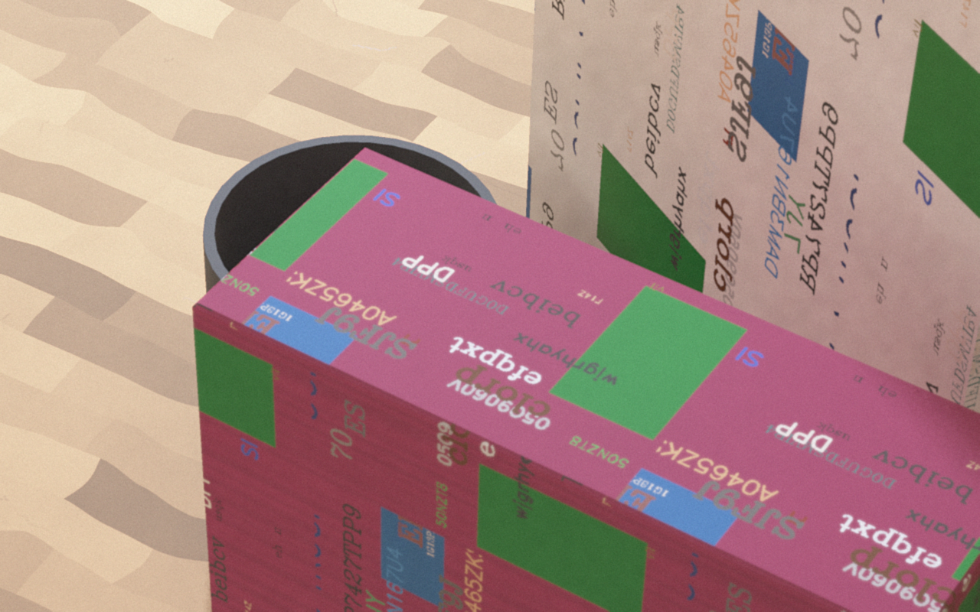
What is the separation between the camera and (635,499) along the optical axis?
1.700 ft

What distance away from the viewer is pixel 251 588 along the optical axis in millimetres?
602

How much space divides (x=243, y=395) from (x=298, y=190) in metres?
0.21

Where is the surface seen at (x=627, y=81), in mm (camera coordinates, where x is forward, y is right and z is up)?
(707, 34, 56)

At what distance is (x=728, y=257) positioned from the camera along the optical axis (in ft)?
2.25

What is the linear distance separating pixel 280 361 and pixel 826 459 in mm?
107

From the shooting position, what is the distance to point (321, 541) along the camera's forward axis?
57.7cm

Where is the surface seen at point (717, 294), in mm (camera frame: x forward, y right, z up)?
(698, 56, 3)

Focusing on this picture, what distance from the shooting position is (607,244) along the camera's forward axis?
2.455 ft

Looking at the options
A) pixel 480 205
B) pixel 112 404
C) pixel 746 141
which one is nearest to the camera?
pixel 480 205

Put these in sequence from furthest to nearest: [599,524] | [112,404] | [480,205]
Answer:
[112,404], [480,205], [599,524]

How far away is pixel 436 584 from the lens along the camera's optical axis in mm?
563

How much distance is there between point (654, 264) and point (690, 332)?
0.17 meters

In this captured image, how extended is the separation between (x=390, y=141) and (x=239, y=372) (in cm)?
21.0

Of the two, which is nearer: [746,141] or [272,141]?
[746,141]

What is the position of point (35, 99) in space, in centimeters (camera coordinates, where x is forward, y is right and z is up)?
(89.7, -14.4, 6.5)

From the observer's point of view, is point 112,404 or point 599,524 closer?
point 599,524

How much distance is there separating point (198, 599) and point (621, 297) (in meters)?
0.23

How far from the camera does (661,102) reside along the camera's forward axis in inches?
27.32

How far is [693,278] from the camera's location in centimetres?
70.8

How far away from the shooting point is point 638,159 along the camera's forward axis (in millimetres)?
715

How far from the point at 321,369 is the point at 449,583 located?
2.05 inches

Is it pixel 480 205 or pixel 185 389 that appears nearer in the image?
pixel 480 205
